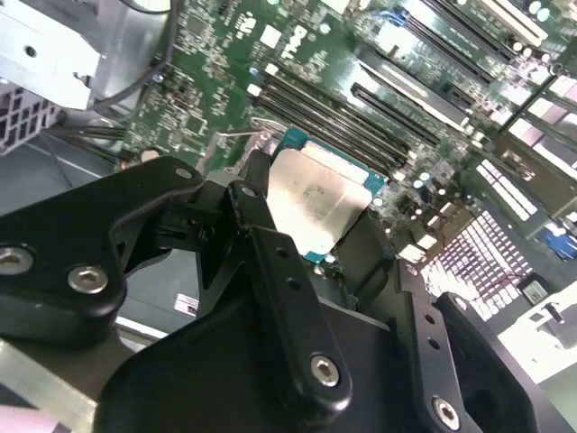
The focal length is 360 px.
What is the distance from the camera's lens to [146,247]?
9.8 cm

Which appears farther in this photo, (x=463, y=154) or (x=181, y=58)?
(x=463, y=154)

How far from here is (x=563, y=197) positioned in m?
0.232

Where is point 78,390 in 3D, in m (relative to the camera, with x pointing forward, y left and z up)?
(0.053, 0.032, -0.027)

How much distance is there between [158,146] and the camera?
0.329 m

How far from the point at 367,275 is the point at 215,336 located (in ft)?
0.249

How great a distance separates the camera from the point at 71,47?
206 millimetres

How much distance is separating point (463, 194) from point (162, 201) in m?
0.327

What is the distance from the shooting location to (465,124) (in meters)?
0.250

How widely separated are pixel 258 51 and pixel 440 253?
9.71 inches

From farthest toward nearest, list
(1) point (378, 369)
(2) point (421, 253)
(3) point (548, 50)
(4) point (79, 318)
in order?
(2) point (421, 253)
(3) point (548, 50)
(1) point (378, 369)
(4) point (79, 318)

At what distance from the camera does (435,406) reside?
0.222ft

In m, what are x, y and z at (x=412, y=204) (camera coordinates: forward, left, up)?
(0.354, -0.124, 0.010)

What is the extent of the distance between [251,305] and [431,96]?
20.8 centimetres

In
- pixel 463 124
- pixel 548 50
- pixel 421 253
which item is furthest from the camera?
pixel 421 253

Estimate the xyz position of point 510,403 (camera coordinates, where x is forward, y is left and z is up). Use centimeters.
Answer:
(8.6, -5.4, -4.6)

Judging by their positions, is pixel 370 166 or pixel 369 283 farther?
pixel 370 166

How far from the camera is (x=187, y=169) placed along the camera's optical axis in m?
0.108

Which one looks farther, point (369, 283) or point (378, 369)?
point (369, 283)

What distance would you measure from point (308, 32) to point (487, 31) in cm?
13.6

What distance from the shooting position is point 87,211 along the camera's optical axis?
2.91 inches

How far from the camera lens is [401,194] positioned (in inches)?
13.90

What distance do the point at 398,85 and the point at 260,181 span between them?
0.148 m
